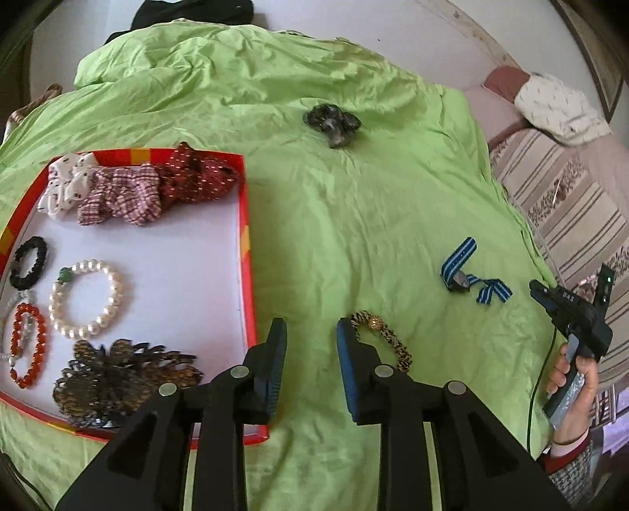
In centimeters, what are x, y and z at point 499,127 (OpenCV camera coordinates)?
(61.2, -44.2, 51.8)

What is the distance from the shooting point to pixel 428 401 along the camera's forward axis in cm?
6.0

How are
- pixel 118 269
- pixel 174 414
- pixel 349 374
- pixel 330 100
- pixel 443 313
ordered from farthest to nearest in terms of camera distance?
pixel 330 100 > pixel 443 313 > pixel 118 269 > pixel 349 374 > pixel 174 414

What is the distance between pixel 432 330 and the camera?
0.712 ft

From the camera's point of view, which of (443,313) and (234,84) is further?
(234,84)

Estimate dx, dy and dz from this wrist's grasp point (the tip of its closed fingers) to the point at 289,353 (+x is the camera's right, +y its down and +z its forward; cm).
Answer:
(-1.6, 2.9, 3.2)

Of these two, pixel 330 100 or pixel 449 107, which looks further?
pixel 449 107

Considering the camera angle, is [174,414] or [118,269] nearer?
[174,414]

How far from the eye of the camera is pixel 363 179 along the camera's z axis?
338 millimetres

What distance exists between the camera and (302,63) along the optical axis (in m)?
0.366

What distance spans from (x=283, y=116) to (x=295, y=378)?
0.403 m

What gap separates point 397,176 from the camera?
0.390 m

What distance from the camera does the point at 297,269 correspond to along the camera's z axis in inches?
8.23

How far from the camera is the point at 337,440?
0.128 metres

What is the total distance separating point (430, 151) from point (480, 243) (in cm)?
24.0

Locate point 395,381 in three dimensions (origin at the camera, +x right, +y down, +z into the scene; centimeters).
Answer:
(2.7, 3.9, 7.0)

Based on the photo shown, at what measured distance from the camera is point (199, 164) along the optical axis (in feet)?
0.668

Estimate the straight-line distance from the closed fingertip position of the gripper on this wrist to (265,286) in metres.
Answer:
0.072

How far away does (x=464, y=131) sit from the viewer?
448 mm

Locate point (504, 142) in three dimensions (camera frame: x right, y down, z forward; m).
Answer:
(0.602, -0.376, 0.507)

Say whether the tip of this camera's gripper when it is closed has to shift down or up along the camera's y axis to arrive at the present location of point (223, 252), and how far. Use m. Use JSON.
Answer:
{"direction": "up", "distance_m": 0.043}

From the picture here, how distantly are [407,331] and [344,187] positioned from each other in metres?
0.196

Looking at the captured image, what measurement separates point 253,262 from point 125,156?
0.202 meters

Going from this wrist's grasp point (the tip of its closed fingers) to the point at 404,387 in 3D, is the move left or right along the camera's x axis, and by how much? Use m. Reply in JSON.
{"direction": "right", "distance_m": 0.030}

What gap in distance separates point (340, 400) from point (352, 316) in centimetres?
7.2

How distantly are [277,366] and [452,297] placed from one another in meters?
0.248

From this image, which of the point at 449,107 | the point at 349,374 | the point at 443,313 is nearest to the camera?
the point at 349,374
